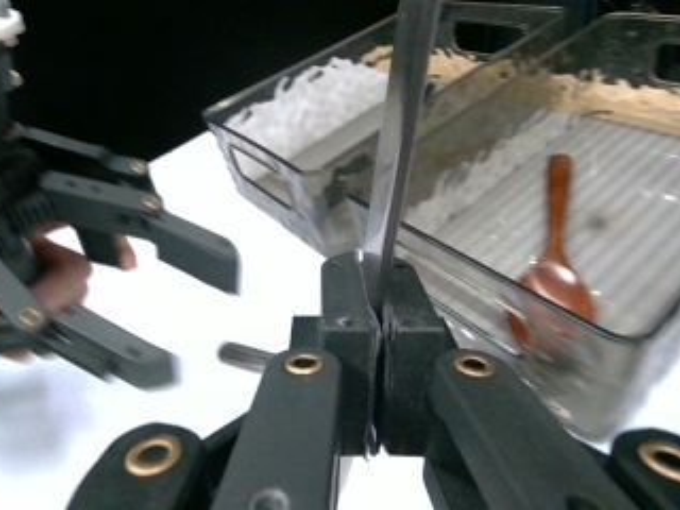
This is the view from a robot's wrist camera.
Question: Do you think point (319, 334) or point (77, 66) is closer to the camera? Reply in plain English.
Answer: Comparing how far point (319, 334) and point (77, 66) are from the camera, the nearer is point (319, 334).

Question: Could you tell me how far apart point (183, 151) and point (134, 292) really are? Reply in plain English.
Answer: Between point (183, 151) and point (134, 292), the distance is 8.3 inches.

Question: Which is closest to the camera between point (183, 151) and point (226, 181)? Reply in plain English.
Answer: Between point (183, 151) and point (226, 181), the lens is nearest to point (226, 181).

